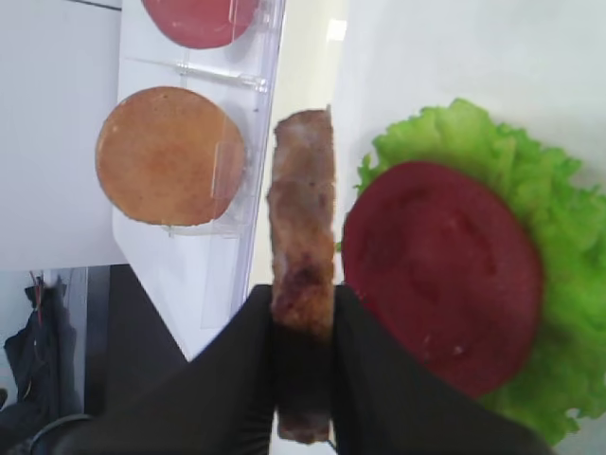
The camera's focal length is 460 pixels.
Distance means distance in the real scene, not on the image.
Input: What distance is there between the spot at pixel 276,383 and the spot at pixel 38,410? No need to be exact. Say it as you would aloud.
Output: One hundred forty-four centimetres
Input: Checking: how far is the spot at pixel 404,399 from my camera right now? No need to be exact. Say it as you would aloud.
Output: Seven centimetres
Input: For the spot at pixel 177,307 and the spot at pixel 38,410, whose distance to the camera is larger?
Output: The spot at pixel 38,410
Input: In this picture, how far from the camera is the spot at pixel 44,431? No need to be exact. Say it as you would aloud.
Output: Forty-three centimetres
